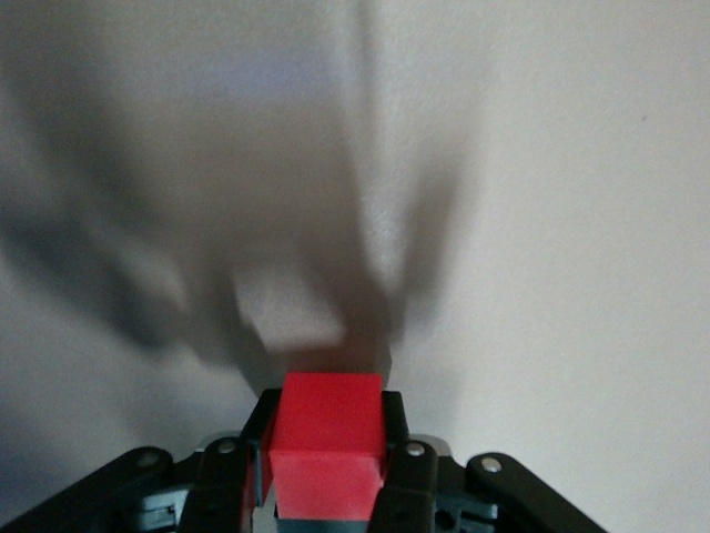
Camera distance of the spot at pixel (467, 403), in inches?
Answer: roughly 6.9 in
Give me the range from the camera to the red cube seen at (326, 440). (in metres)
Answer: roughly 0.130 m
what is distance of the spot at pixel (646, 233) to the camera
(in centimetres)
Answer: roughly 13.9 cm
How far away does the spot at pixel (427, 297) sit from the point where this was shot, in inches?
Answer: roughly 5.7 in
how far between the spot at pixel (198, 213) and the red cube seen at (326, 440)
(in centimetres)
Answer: roughly 7.7 cm
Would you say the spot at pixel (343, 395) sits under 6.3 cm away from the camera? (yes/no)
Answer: no
